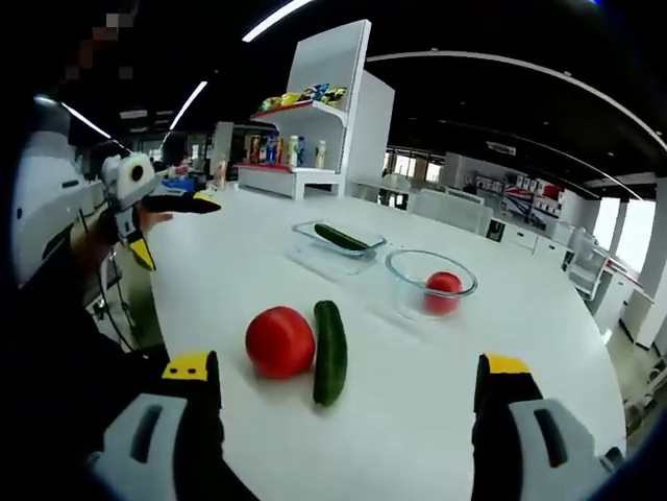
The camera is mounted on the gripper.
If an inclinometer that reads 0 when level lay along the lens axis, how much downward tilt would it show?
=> 22 degrees
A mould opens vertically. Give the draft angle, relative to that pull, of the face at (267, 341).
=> 44 degrees
